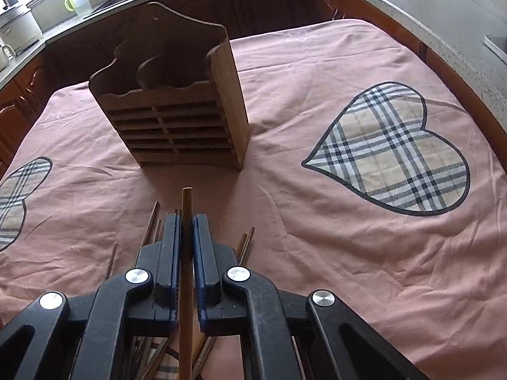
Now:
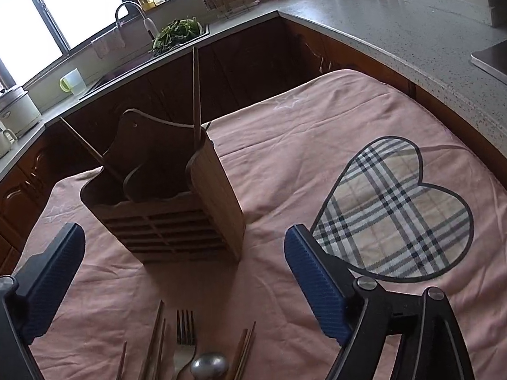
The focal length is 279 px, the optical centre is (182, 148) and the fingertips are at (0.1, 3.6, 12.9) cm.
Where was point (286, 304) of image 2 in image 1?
[287, 215]
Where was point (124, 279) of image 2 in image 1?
[119, 180]
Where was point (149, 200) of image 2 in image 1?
[162, 88]
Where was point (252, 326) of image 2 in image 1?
[250, 232]
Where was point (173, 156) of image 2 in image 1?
[190, 50]
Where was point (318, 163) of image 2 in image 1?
[326, 91]
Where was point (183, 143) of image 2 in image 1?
[202, 38]
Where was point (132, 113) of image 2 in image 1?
[155, 5]
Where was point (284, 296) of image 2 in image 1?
[285, 207]
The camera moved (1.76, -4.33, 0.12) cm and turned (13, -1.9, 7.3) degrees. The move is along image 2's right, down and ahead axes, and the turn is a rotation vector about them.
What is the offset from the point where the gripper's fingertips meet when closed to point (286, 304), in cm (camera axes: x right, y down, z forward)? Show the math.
Match in image 1: (287, 215)
Lens distortion: too large to triangulate
Depth ~ 20.8 cm
Right of the camera ~ 9.4 cm
Down from the camera ~ 14.0 cm
From the fingertips = (right, down, depth) - fingertips = (9.4, 14.0, 20.8) - (0.1, 3.6, 12.9) = (9.3, 10.4, 7.9) cm
Between the fingers? no
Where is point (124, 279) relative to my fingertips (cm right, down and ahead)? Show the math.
Match in image 1: (119, 180)
Lens distortion: too large to triangulate
Depth ~ 32.5 cm
Right of the camera ~ -7.3 cm
Down from the camera ~ 16.8 cm
From the fingertips = (right, down, depth) - fingertips = (-7.3, 16.8, 32.5) - (0.1, 3.6, 12.9) = (-7.4, 13.2, 19.6) cm
Between the fingers? no
